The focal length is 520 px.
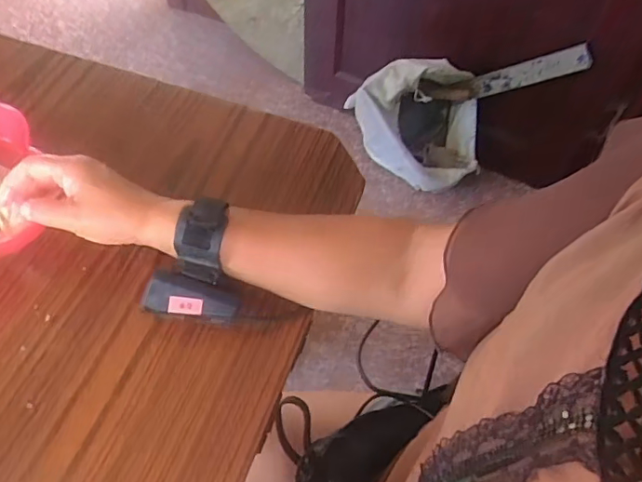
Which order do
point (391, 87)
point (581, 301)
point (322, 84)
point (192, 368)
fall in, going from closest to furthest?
point (581, 301), point (192, 368), point (391, 87), point (322, 84)

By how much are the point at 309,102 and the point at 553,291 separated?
1441 millimetres

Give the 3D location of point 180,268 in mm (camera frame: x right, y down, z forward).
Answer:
(-108, 21, 401)

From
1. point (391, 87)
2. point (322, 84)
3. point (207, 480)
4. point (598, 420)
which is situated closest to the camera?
point (598, 420)

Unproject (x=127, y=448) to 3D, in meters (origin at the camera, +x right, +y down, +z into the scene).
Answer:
(-0.134, 0.145, 0.365)

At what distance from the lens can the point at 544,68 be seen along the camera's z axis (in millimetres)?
1155

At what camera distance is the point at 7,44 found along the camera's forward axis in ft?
1.918

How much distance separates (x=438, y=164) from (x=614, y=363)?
3.947 feet

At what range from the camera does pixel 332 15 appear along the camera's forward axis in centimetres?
144.9

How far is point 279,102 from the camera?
1.621m

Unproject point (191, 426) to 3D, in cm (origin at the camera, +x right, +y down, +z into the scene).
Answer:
(-9.3, 13.3, 37.6)

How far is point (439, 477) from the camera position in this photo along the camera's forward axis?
28.2 cm

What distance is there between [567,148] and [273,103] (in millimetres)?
849

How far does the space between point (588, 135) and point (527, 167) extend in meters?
0.165

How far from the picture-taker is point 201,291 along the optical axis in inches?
15.48

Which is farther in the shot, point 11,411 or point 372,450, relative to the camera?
point 372,450

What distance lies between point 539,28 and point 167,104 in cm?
94.5

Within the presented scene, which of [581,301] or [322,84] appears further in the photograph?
[322,84]

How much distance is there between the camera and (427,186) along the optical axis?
51.99 inches

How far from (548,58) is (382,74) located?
1.168 feet

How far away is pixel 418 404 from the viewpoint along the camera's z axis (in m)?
0.496

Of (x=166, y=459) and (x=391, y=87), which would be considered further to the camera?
(x=391, y=87)

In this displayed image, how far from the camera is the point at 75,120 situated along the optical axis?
1.733 ft
